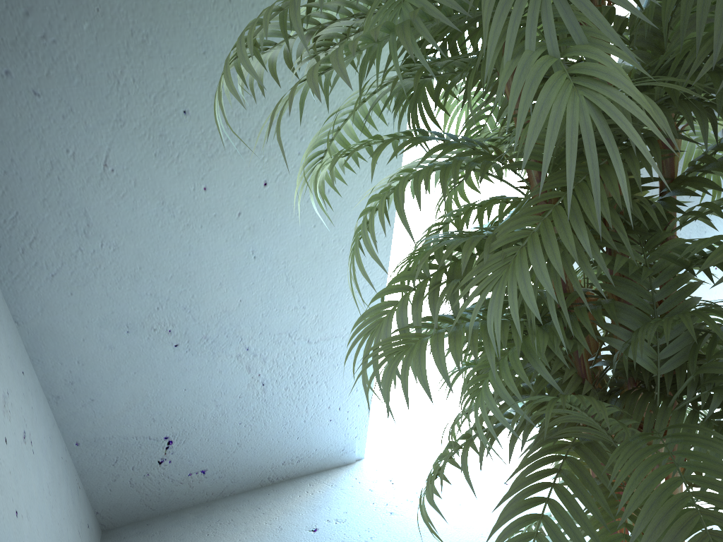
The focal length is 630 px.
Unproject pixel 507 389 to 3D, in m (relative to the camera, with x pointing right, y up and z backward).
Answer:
(0.24, -0.19, -1.02)

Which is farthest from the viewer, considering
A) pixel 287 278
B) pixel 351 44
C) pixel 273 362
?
pixel 273 362

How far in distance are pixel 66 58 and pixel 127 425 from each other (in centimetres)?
129

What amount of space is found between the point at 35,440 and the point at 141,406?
0.42m

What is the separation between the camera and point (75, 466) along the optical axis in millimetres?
2200

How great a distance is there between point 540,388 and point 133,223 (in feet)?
3.84

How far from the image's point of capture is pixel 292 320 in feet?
6.87

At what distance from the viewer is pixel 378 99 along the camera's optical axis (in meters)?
0.95

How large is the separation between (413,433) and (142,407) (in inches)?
53.7

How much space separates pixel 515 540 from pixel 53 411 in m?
1.66

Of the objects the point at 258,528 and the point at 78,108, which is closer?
the point at 78,108

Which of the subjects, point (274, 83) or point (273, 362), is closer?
point (274, 83)

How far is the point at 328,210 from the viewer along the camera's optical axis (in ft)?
6.06

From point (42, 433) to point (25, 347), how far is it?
25 cm

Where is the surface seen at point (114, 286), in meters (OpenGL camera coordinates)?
(-0.70, -0.04, -1.76)

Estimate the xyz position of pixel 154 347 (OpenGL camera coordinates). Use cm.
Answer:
(-65, -24, -196)

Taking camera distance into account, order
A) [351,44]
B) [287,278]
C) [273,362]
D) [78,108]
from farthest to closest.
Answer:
[273,362] > [287,278] > [78,108] > [351,44]

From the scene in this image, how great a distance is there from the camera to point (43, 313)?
1.74 m

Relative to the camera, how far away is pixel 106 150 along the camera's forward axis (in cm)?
150

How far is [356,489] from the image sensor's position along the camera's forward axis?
8.35 ft

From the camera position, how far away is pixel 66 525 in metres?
1.91

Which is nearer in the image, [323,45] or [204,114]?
[323,45]

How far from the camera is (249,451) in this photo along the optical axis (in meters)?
2.50
